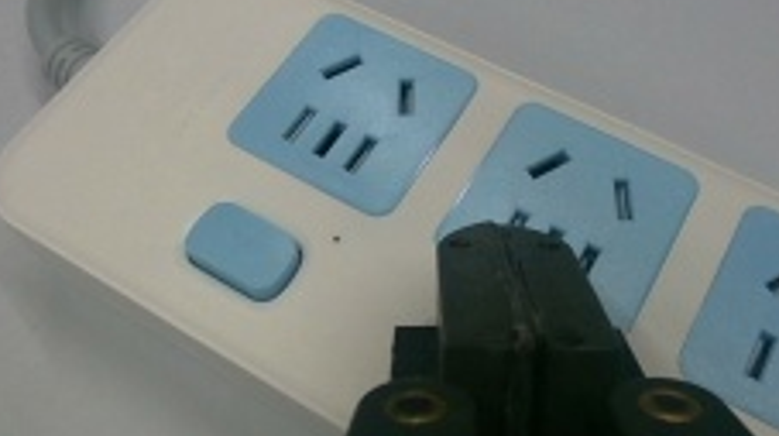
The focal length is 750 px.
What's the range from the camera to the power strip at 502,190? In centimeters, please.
Roughly 12.5 centimeters
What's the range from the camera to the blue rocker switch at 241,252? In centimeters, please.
Roughly 11.8 centimeters
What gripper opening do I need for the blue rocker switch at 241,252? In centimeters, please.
Roughly 1.2 centimeters
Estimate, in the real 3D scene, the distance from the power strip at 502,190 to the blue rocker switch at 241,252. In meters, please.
Roughly 0.044 meters
